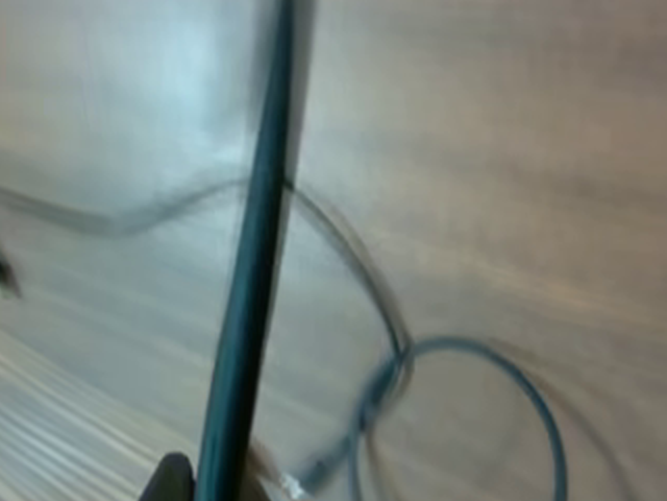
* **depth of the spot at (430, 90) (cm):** 33
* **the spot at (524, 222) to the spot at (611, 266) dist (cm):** 4
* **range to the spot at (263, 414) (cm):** 35
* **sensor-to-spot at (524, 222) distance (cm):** 31
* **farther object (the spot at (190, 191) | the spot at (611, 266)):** spot at (190, 191)
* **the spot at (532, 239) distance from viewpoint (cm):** 31
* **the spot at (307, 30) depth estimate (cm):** 36
